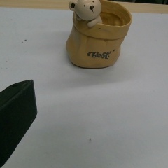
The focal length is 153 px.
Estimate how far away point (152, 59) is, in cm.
28.3
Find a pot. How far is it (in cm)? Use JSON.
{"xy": [99, 36], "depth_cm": 19.0}
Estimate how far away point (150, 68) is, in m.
0.266
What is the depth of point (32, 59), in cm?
23.0
